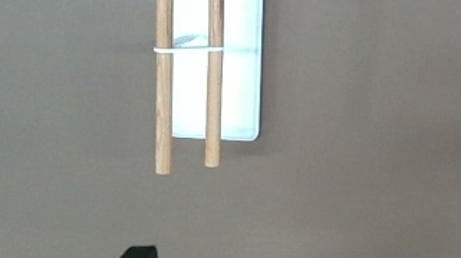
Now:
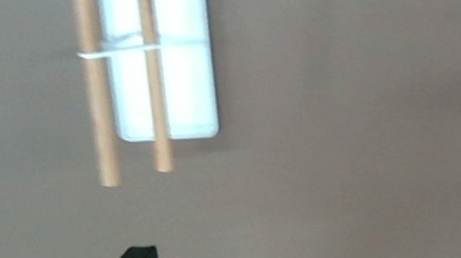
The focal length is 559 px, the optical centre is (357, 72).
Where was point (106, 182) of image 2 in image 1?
[160, 170]
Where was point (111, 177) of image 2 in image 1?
[164, 165]
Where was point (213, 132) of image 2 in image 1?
[253, 137]
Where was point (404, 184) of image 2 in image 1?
[428, 206]
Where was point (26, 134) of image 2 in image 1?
[79, 119]
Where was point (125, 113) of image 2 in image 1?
[176, 110]
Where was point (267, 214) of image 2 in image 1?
[295, 221]
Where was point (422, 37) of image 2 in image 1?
out of view
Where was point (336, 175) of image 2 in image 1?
[365, 190]
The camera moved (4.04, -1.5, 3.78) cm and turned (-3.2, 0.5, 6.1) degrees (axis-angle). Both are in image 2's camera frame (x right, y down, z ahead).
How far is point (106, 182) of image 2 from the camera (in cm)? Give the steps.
Match in image 1: (160, 170)
Lens distortion: small
With the camera's turn undone = (160, 170) rotated by (3.2, -0.5, -6.1) degrees = (166, 159)
Parallax in x = 166 - 106 = 60 px
Pixels from centre = 166 - 357 = -191 px
Depth = (focal length * move right - pixels from centre * move ahead) / parallax = (559 * 4.04 - (-191) * 3.78) / 60 = (2258.36 - (-721.98)) / 60 = 2980.34 / 60 = 49.7 cm
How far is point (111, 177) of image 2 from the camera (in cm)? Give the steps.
Match in image 1: (164, 165)
Lens distortion: small
With the camera's turn undone = (164, 165) rotated by (3.2, -0.5, -6.1) degrees = (170, 154)
Parallax in x = 170 - 111 = 59 px
Pixels from centre = 170 - 357 = -187 px
Depth = (focal length * move right - pixels from centre * move ahead) / parallax = (559 * 4.04 - (-187) * 3.78) / 59 = (2258.36 - (-706.86)) / 59 = 2965.22 / 59 = 50.3 cm
